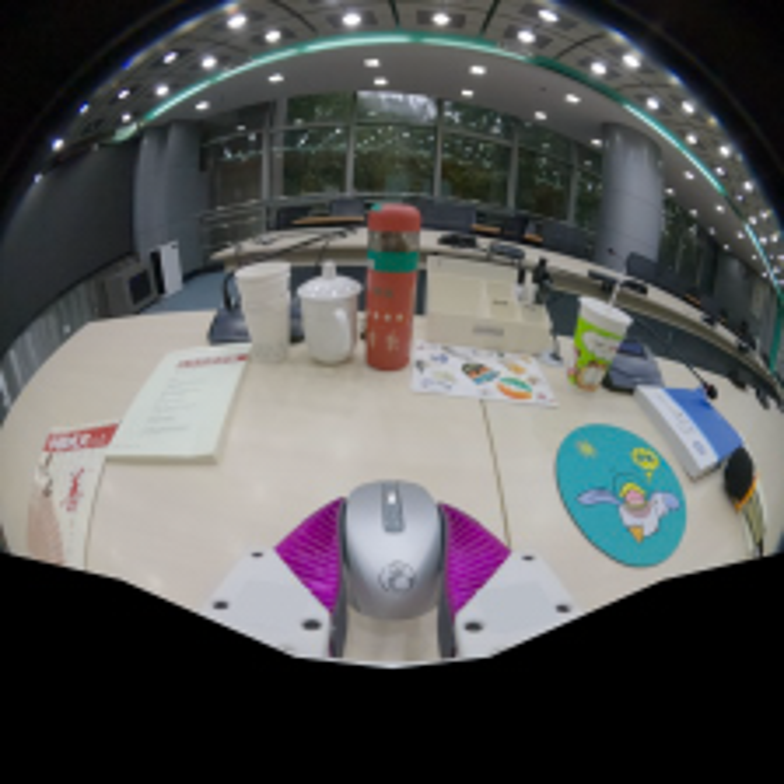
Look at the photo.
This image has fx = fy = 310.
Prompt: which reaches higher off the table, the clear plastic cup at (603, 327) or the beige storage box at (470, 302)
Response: the clear plastic cup

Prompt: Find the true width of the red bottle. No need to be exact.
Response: 0.06 m

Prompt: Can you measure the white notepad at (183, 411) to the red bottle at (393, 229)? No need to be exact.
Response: 0.34 m

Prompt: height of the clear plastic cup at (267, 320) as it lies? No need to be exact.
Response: 0.10 m

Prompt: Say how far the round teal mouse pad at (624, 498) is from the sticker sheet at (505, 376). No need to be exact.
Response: 0.25 m

